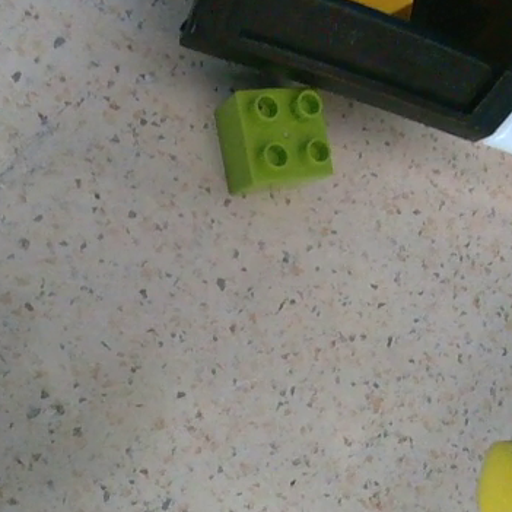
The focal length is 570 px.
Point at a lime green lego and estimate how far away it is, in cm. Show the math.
Location: (276, 136)
Edge pixels: (221, 146), (326, 127)
Apparent size = √((326 - 221)² + (146 - 127)²) = 107 px
Physical size ≈ 3.6 cm
Depth = focal length × physical size / apparent size = 570 × 3.6 / 107 = 19.2 cm
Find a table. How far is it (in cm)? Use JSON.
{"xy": [89, 350], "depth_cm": 18.0}
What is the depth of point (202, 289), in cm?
19.5
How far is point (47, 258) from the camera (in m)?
0.178
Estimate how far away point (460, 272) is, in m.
0.233
